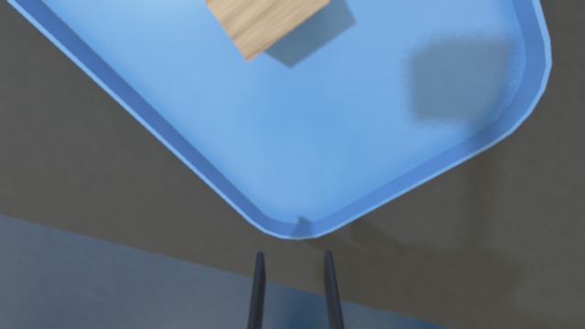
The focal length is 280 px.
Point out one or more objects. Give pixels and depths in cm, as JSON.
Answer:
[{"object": "tray", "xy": [313, 94], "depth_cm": 15.2}]

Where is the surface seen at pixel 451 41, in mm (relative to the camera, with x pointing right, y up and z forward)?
(78, 60, 139)

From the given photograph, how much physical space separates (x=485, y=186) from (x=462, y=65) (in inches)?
3.44

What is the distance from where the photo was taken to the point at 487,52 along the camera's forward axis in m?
0.14

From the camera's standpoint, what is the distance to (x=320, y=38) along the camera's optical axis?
138 millimetres

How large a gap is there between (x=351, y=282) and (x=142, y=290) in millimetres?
1519

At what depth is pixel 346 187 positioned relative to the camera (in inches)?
7.20

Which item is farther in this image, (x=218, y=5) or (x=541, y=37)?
(x=541, y=37)

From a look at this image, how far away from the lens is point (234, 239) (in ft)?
0.69

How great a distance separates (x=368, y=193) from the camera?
0.18 m

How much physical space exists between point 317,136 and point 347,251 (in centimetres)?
10.2

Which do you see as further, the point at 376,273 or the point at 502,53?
the point at 376,273

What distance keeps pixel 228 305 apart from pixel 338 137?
5.089 ft

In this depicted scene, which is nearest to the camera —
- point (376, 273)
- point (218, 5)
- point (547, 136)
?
point (218, 5)

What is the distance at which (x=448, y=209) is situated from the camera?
195 millimetres

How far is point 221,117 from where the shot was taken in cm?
15.9

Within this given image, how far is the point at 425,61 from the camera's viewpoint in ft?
0.47

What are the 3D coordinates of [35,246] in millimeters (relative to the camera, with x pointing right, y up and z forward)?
(-1149, -365, 1258)
